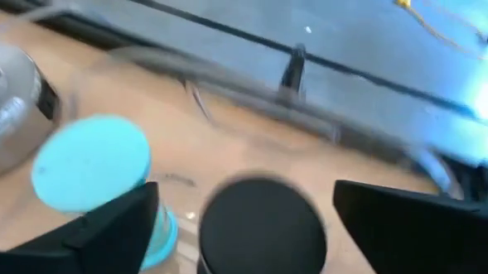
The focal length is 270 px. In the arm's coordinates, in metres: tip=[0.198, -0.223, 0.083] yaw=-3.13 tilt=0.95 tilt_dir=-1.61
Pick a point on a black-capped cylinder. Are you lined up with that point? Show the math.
Black-capped cylinder: at (263, 225)
Going straight down, the gripper lands at: (250, 193)
Gap right in the picture ~ 0.003 m
Gap up in the picture ~ -0.015 m
Picture right, in the arm's axes = (cos(yaw), sin(yaw)) = (cos(-3.13), sin(-3.13)) = (-1.000, -0.012)
Picture up, in the arm's axes = (-sin(yaw), cos(yaw)) = (0.012, -1.000)
Move = gap right * picture right + gap up * picture up = 0.003 * (-1.000, -0.012) + (-0.015) * (0.012, -1.000) = (-0.003, 0.015) m
New position = tip + move = (0.198, -0.223) + (-0.003, 0.015) = (0.195, -0.208) m
Distance to move = sqrt((-0.003)**2 + 0.015**2) = 0.015 m
Lined up (within 0.02 m)? 0.015 < 0.02, so yes
